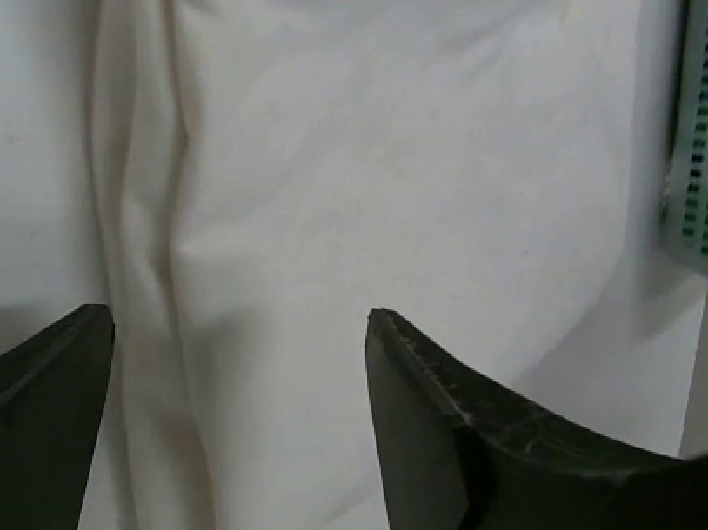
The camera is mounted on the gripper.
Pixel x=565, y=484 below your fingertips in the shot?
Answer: Yes.
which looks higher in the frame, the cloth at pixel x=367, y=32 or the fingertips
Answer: The cloth at pixel x=367, y=32 is higher in the frame.
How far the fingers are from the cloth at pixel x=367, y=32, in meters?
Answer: I'd put it at 0.107 m.
